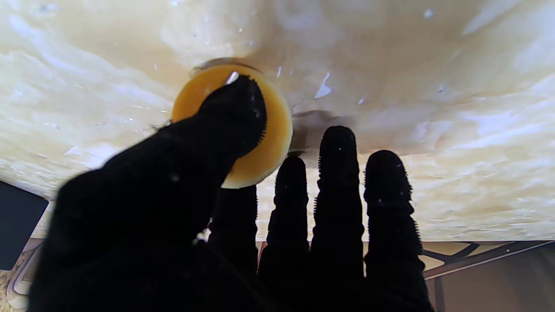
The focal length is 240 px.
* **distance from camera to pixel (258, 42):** 8.8 cm
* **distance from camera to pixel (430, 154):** 14.7 cm
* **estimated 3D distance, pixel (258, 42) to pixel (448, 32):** 6.6 cm
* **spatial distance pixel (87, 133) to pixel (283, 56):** 13.6 cm
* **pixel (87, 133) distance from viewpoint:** 14.8 cm
